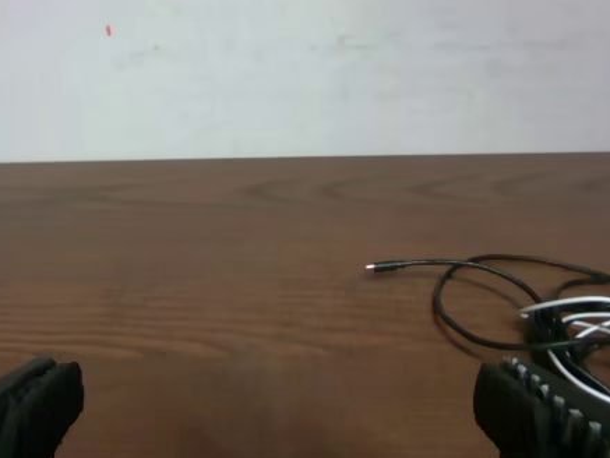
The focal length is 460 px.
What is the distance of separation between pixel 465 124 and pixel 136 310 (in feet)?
1.543

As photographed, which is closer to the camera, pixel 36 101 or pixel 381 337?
pixel 381 337

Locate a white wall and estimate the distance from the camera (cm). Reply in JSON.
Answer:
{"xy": [278, 56], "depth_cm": 54.7}

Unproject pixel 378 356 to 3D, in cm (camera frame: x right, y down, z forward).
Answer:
(5.1, 8.9, 32.1)

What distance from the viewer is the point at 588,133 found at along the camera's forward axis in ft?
2.038

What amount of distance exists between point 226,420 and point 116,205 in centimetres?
31.4

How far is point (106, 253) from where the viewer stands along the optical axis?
0.421 meters

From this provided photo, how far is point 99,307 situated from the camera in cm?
35.7

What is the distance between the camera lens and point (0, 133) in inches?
22.73

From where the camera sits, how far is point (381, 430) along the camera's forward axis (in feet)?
0.895

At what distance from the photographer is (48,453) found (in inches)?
3.35

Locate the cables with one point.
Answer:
[606,334]

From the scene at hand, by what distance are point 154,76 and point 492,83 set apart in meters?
0.423

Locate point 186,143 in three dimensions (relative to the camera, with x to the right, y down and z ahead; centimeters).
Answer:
(-15.9, -11.4, 59.6)

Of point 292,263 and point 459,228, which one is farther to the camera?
point 459,228

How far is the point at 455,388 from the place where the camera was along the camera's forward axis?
30.0 cm

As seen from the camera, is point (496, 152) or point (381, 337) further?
point (496, 152)

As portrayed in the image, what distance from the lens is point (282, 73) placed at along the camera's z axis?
21.90 inches
